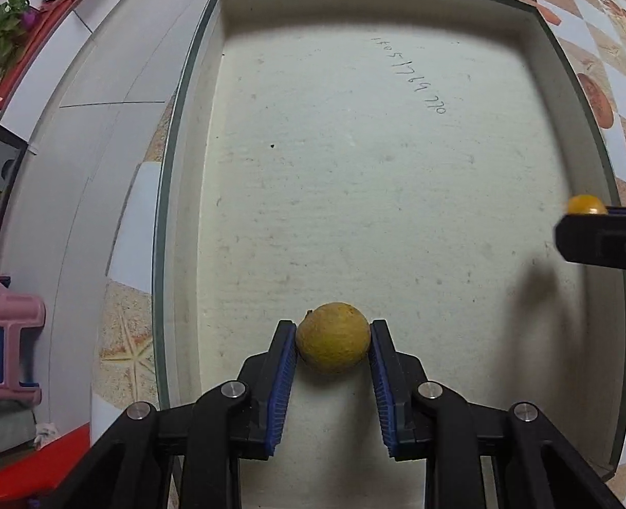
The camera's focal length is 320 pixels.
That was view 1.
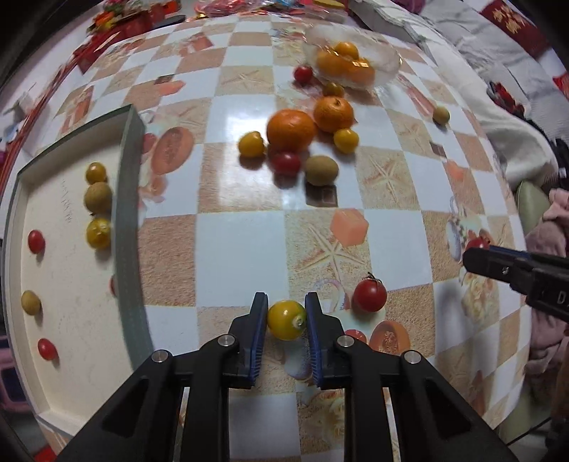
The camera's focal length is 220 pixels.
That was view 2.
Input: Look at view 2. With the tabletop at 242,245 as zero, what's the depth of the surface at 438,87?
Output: Roughly 9.6 cm farther from the camera.
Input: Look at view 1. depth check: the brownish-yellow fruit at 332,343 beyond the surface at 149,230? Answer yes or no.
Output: no
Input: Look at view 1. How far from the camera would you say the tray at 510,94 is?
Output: I'd estimate 14.4 cm.
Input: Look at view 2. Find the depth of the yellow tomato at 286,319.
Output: About 10.8 cm from the camera.
